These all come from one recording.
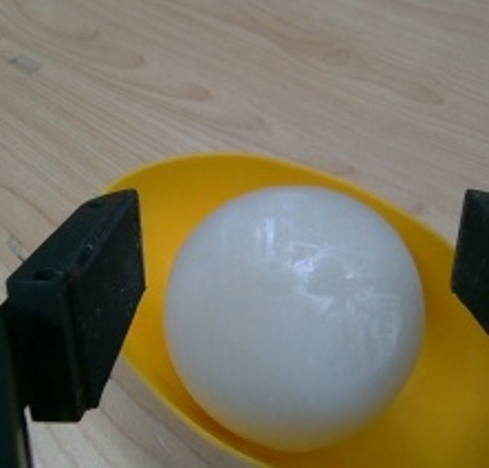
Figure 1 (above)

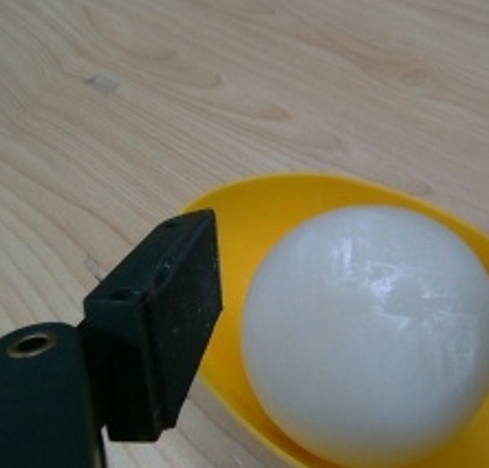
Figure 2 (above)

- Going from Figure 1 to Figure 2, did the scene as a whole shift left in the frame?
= no
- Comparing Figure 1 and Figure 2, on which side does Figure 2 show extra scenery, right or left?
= left
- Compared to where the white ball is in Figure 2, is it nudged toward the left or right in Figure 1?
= left
